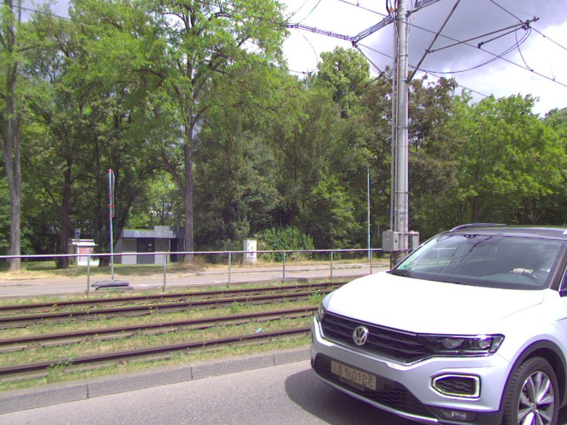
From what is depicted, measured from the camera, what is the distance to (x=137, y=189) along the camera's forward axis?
2892 centimetres

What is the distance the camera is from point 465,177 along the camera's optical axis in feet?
115

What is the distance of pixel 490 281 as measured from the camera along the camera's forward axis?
3917 millimetres

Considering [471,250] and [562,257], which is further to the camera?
[471,250]

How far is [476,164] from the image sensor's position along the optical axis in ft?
122

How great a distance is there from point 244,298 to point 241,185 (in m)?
15.2

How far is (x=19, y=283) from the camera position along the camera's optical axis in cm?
1429

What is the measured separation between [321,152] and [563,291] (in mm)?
29700

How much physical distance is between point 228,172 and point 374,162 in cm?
1223

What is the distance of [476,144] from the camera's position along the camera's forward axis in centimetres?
3798

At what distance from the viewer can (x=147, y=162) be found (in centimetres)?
3053

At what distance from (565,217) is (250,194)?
109 ft

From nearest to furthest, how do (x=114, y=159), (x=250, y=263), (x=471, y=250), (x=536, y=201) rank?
(x=471, y=250) → (x=250, y=263) → (x=114, y=159) → (x=536, y=201)

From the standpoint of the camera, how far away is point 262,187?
27895mm

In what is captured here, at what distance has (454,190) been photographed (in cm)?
3614

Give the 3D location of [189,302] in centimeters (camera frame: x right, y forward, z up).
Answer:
(-200, 935, -184)

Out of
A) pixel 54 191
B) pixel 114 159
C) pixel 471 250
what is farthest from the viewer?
pixel 54 191

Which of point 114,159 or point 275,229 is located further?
point 275,229

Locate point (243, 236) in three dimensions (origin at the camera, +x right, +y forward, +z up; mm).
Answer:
(-2167, 23911, -1219)

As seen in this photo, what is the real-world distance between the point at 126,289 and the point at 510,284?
9.34 m

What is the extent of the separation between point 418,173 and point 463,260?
24546mm

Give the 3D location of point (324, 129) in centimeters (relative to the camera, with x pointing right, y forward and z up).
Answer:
(260, 3066, 528)

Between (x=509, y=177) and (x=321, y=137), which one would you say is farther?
(x=509, y=177)
